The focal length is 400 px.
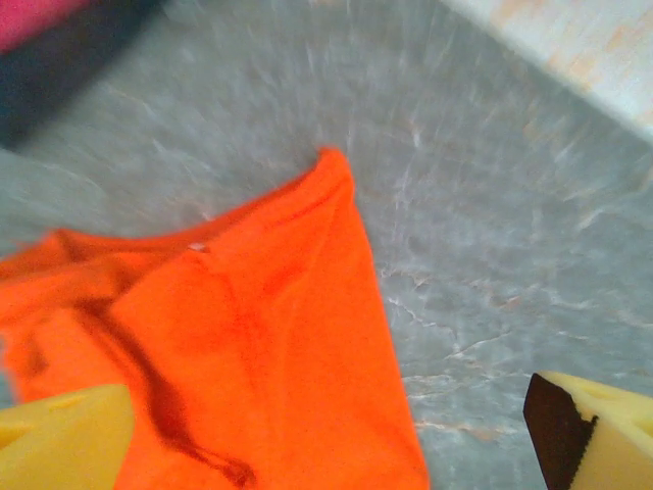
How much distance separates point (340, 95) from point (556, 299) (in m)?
0.203

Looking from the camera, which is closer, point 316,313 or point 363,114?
point 316,313

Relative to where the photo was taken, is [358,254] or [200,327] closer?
[200,327]

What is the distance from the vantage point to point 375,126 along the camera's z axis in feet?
0.866

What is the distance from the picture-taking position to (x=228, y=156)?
0.246 m

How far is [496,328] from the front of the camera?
26.6 centimetres

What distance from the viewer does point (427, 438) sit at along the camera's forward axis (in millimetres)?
252

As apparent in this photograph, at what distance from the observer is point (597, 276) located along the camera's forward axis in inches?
11.12

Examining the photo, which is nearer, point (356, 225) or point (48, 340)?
point (48, 340)

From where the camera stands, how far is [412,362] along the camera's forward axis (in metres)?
0.255

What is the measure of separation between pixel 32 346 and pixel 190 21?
0.676ft

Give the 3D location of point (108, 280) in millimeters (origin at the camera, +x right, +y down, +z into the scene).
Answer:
(-113, 18, 212)

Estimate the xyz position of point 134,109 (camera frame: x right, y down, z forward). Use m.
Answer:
(-0.113, -0.082, 0.240)

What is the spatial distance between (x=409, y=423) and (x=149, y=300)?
170 millimetres

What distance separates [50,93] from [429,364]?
272 mm

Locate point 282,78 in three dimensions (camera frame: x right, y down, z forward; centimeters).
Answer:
(-2.5, -10.7, 25.6)

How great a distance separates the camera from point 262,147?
0.250 metres

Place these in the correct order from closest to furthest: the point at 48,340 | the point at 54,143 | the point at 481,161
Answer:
the point at 48,340
the point at 54,143
the point at 481,161

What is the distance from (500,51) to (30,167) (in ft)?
1.033

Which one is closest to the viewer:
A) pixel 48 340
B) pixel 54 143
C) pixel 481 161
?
pixel 48 340

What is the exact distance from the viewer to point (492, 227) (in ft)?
0.892

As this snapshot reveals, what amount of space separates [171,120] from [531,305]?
26.3 centimetres

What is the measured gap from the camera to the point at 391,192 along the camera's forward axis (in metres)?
0.262
